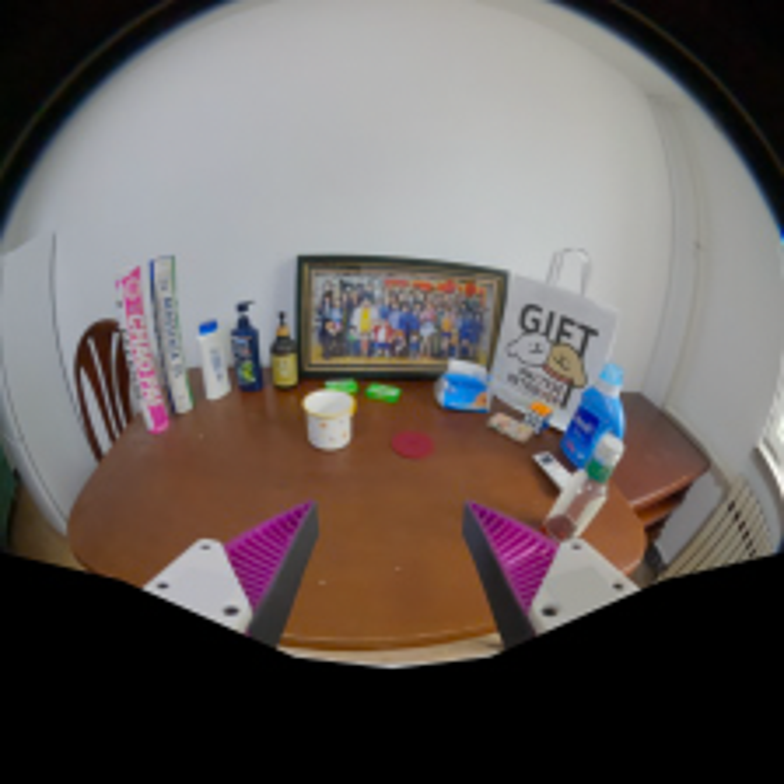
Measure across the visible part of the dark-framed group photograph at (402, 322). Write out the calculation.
Actual size ≈ 32.6 cm
Edge pixels: (402, 260), (402, 376)
Size in pixels = 376 - 260 = 116 px
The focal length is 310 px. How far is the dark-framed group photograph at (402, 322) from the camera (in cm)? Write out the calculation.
Depth = focal length · actual size / size in pixels = 310 · 32.6 / 116 = 87.1 cm
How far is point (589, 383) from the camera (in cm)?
61.0
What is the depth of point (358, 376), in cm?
86.3
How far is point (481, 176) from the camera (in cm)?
71.2
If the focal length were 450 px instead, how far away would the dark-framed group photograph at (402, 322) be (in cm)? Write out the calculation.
Depth = focal length · actual size / size in pixels = 450 · 32.6 / 116 = 126.5 cm
